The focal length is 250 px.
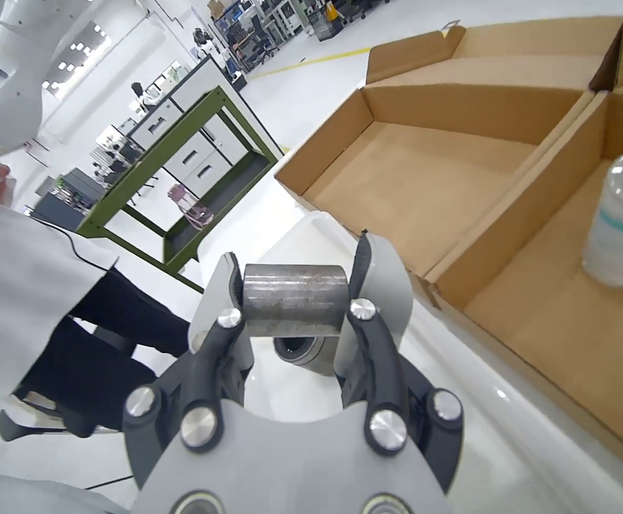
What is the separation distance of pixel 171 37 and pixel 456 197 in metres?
6.624

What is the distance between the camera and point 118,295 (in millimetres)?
662

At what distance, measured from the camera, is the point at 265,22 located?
452.4cm

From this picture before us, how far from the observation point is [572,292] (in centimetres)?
18.0

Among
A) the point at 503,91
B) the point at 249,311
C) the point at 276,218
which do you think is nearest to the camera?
the point at 249,311

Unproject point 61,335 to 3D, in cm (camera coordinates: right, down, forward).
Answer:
(-58.3, 18.3, 53.6)

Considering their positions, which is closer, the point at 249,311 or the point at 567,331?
the point at 249,311

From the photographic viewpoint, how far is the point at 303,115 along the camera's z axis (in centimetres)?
245.5

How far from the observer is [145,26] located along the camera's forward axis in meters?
4.311

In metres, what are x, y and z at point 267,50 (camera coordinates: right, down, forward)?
(-0.924, -4.245, 4.966)

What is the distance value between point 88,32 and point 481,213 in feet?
23.243

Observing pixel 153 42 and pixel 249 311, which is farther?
pixel 153 42

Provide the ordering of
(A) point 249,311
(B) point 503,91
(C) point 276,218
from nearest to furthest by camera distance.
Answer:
(A) point 249,311 → (B) point 503,91 → (C) point 276,218

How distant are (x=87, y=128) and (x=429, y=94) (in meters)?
6.730

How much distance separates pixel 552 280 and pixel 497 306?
1.76 inches

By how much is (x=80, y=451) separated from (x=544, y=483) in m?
2.444

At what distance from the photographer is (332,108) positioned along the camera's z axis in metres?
2.146

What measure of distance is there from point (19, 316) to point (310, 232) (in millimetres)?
676

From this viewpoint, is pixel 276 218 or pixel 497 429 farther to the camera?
pixel 276 218

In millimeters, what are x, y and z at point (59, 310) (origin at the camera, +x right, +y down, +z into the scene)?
(-590, 124, 538)

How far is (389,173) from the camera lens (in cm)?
36.0

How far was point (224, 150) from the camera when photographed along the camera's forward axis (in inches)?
70.56

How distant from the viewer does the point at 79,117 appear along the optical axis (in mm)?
4496
